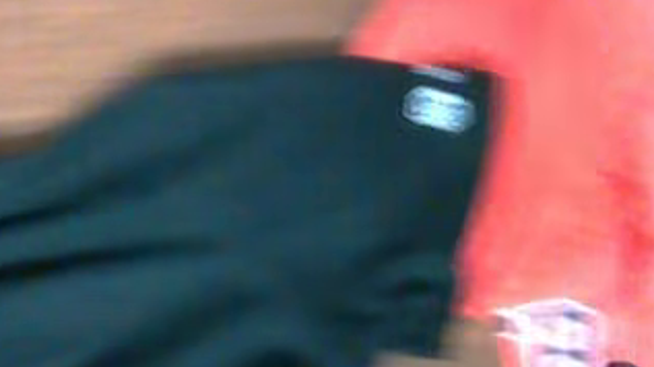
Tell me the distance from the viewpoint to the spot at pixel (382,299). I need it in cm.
35.3
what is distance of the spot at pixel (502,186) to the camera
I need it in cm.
36.3
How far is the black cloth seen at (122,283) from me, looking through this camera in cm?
34.1
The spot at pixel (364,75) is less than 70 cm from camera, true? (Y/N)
Y
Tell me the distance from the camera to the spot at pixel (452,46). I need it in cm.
36.5
